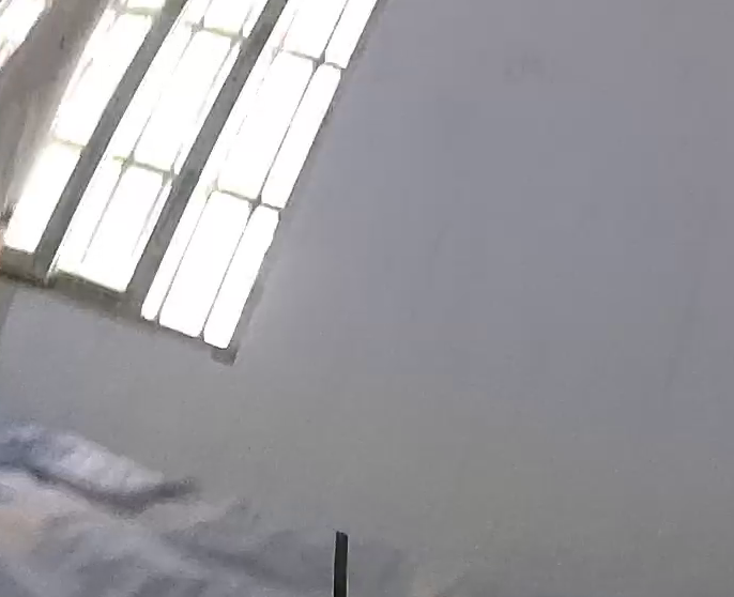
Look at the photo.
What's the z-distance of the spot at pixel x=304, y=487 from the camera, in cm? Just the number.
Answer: 139
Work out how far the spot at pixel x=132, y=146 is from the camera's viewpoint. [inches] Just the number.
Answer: 66
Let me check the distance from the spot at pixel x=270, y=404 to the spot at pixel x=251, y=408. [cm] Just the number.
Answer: 3
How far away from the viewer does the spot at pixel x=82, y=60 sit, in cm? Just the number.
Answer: 157
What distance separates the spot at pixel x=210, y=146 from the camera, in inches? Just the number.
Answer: 67
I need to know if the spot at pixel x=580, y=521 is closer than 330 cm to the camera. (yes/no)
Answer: yes
